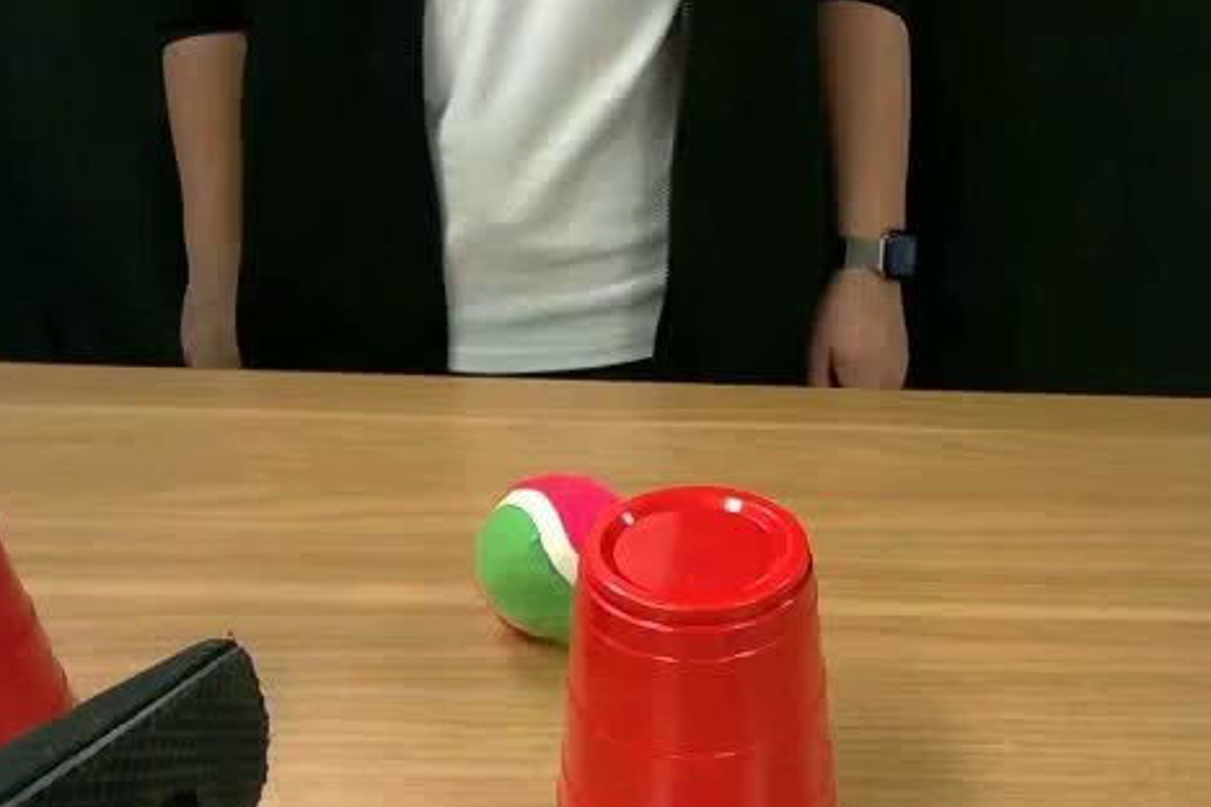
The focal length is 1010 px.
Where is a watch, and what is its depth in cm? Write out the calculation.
Position in the image: (886, 254)
Edges: (842, 256), (914, 256)
Apparent size = 914 − 842 = 72 px
True size ≈ 5.1 cm
Depth = focal length × true size ÷ apparent size = 1010 × 5.1 ÷ 72 = 71.5 cm
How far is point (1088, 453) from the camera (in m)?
0.576
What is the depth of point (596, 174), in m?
0.650
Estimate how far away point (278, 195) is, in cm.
66.0
